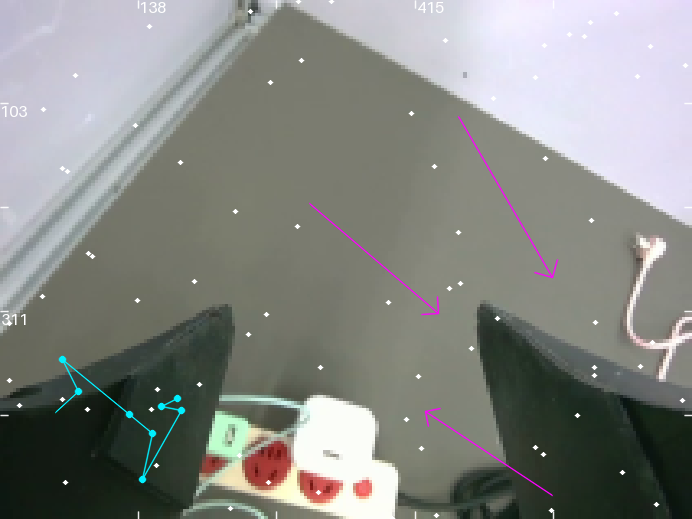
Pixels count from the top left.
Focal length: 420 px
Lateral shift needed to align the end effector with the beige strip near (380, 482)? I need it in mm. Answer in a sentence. That's 23 millimeters right.
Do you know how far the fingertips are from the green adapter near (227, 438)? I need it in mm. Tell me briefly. Around 185 millimeters to the green adapter near (227, 438).
